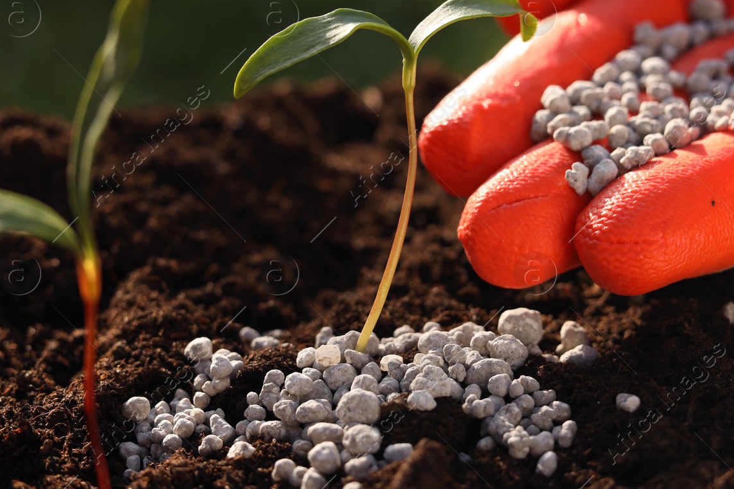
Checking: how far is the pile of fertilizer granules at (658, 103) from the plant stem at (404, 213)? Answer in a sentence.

That's roughly 61 mm.

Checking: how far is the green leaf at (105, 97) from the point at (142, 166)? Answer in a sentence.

That's roughly 121 mm.

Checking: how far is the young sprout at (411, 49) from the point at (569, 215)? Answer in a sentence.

That's roughly 44 mm.

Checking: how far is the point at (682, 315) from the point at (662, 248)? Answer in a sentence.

That's roughly 22 mm.

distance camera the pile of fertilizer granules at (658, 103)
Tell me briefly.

Around 241 mm.

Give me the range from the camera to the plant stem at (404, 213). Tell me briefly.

Looks like 214 mm.

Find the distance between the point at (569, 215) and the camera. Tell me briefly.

Somewhere near 220 mm.

